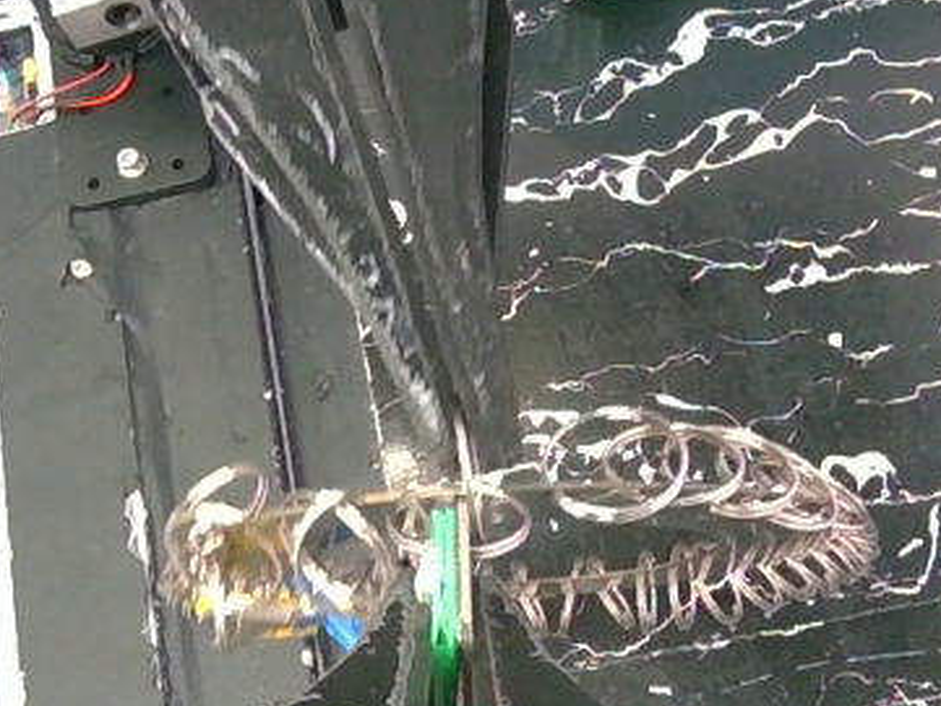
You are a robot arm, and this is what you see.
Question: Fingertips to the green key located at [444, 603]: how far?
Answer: About 0.036 meters

